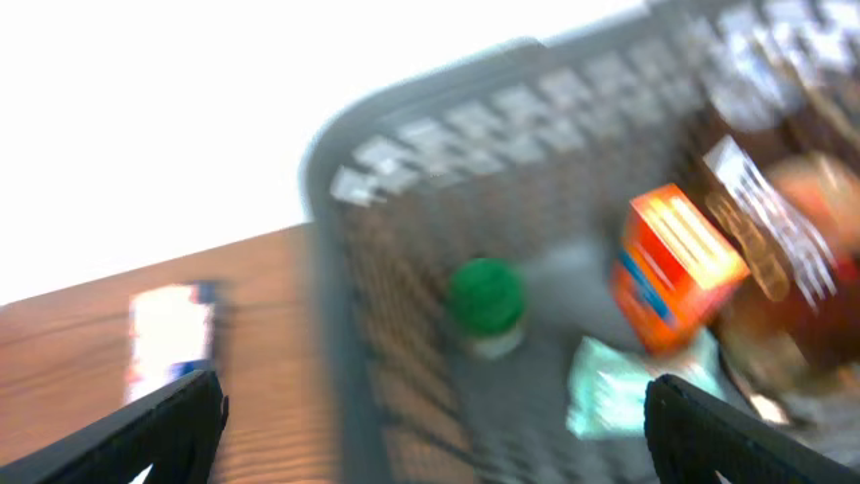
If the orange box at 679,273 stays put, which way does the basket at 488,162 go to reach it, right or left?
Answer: right
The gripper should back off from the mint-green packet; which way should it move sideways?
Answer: left
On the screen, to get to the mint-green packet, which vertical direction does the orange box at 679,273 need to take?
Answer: down
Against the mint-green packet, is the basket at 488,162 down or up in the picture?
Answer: up
